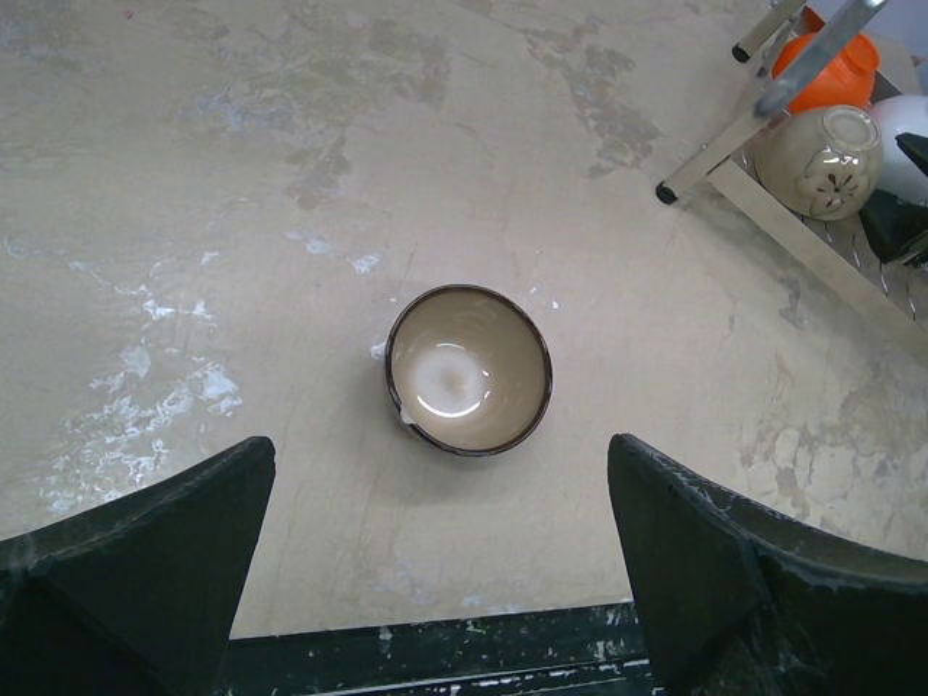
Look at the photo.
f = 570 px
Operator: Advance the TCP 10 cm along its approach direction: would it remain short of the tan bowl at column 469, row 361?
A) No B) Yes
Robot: B
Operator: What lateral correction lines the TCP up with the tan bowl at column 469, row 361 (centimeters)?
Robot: 0.8 cm right
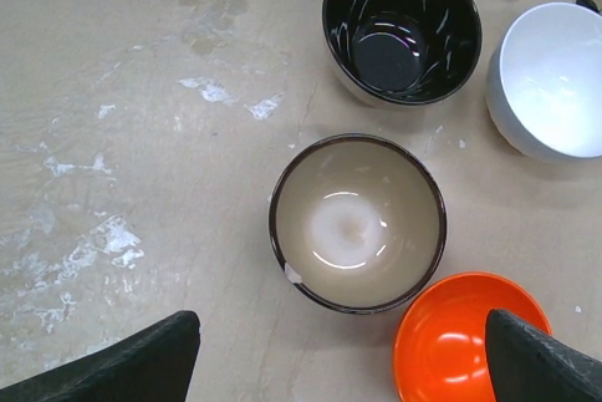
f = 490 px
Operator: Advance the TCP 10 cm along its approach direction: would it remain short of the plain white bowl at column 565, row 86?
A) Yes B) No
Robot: A
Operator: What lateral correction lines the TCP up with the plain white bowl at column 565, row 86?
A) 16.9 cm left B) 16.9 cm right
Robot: B
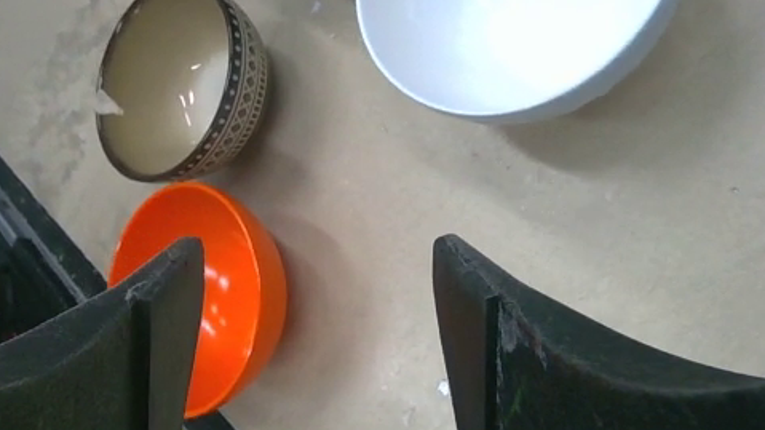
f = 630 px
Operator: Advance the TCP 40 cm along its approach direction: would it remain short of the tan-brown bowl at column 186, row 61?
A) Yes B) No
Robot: B
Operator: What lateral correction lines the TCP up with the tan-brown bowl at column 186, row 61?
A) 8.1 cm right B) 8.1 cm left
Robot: B
